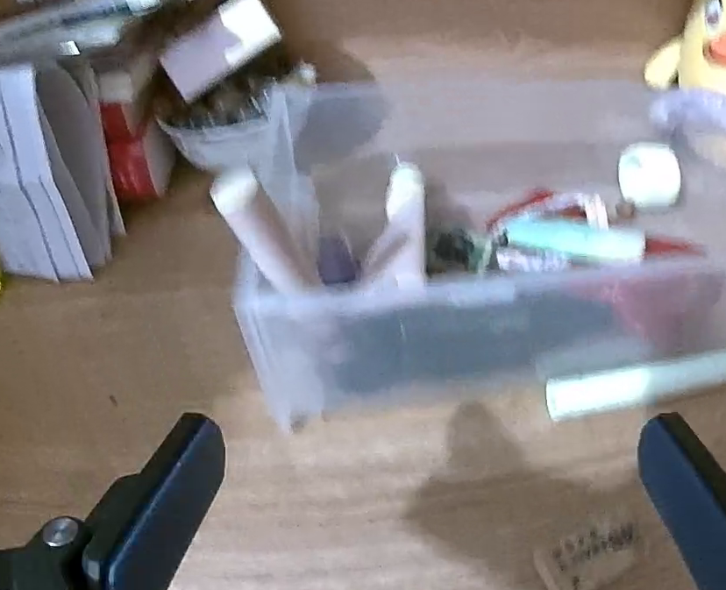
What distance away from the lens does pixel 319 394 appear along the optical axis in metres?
0.209

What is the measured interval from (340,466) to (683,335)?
0.158 m

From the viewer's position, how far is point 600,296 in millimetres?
178

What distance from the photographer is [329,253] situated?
0.262 meters

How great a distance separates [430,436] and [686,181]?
9.53 inches

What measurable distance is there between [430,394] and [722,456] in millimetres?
133

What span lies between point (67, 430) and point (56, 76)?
0.172m

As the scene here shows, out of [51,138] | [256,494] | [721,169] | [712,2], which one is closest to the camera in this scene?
[256,494]

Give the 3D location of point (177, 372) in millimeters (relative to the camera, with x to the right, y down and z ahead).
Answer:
(-89, 37, 246)

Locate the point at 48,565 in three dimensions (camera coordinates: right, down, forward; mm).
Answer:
(-49, 41, 64)

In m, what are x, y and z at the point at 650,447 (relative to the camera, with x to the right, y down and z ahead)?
(0.060, 0.033, 0.100)

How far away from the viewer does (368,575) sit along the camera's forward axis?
175 mm

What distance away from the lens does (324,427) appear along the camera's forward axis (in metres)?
0.222

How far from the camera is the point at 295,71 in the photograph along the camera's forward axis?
1.105ft

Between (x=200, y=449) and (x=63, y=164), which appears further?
(x=63, y=164)

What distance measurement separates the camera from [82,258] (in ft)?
0.922

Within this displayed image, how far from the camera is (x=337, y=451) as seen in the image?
0.701 feet

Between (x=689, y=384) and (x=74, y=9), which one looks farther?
(x=74, y=9)

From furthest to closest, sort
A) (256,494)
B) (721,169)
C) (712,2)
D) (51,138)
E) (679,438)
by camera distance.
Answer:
(712,2) → (721,169) → (51,138) → (256,494) → (679,438)

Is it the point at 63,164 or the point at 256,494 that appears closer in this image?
the point at 256,494

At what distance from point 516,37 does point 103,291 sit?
0.343 metres

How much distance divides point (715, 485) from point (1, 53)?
1.119 ft

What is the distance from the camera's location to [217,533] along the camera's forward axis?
190mm
